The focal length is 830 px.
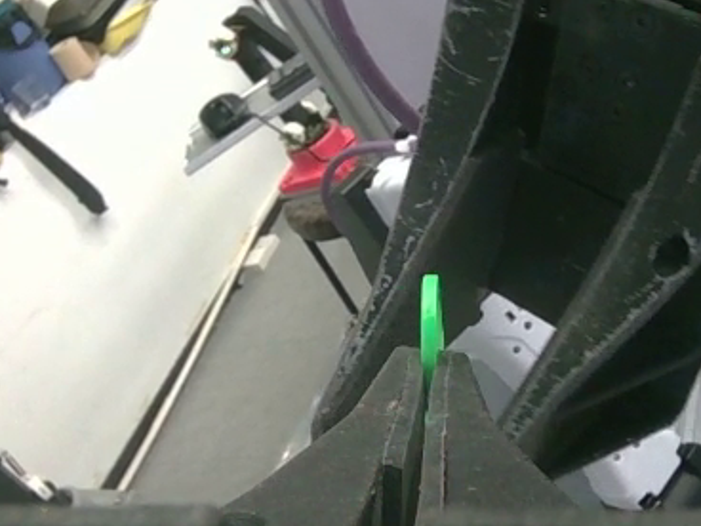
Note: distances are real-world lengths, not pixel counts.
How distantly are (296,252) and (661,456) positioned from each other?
8.772 feet

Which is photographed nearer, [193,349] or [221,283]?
[193,349]

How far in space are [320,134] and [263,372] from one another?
4.231ft

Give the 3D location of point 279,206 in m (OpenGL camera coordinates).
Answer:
(-0.286, 0.235, -3.527)

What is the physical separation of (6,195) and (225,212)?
2.849 feet

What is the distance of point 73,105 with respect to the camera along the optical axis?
289.6 cm

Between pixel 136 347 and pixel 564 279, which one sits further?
pixel 136 347

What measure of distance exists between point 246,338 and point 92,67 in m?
1.060

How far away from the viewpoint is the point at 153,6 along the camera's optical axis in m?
3.212

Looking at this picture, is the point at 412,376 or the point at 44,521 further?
the point at 412,376

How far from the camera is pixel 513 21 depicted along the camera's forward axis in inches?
7.28

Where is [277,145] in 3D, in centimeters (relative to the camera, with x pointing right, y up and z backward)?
(-30.0, 50.0, -360.2)

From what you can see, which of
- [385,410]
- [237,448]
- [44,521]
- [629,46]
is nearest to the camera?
[44,521]

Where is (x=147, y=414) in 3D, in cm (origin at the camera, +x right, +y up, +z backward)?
(-66.3, -50.4, -287.0)

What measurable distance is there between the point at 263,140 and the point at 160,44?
0.573m

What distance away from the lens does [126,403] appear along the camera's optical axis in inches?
111.16

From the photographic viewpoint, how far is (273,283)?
3.113 meters

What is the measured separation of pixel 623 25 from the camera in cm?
18.1

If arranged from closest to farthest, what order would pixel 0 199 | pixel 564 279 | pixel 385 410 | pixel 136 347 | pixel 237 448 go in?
1. pixel 385 410
2. pixel 564 279
3. pixel 237 448
4. pixel 0 199
5. pixel 136 347

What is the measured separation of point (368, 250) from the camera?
20.57 inches

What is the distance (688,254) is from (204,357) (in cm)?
288.5

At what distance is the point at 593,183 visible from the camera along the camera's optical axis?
20.4 centimetres

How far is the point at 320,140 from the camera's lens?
1563 millimetres
